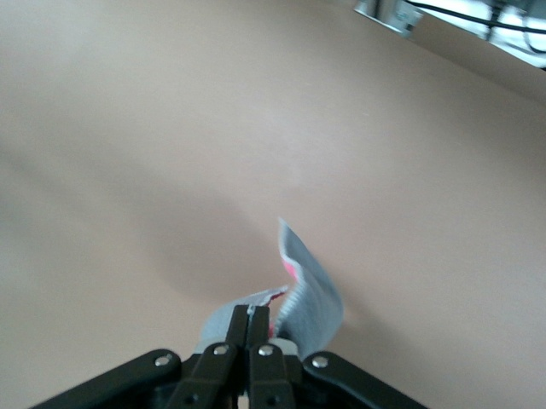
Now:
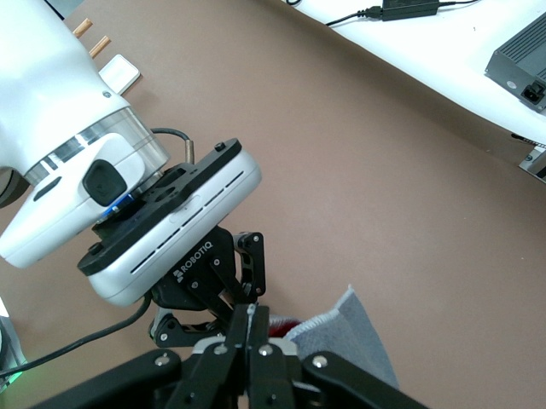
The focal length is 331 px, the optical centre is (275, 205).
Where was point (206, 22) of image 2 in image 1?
out of view
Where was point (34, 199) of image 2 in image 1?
out of view
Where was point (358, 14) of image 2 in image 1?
out of view
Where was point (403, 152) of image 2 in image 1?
[236, 24]
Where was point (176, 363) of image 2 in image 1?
on the gripper
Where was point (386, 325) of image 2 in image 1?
[243, 217]
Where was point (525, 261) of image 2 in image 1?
[368, 119]
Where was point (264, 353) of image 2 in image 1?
on the gripper
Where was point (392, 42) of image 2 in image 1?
out of view
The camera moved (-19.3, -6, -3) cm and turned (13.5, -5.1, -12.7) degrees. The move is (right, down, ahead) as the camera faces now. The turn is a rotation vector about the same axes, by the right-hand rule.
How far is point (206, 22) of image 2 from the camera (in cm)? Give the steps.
Same point in image 1: out of view, so can't triangulate
Estimated depth ~ 82.2 cm
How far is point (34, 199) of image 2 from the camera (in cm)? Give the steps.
Same point in image 1: out of view, so can't triangulate
Estimated depth ~ 19.3 cm
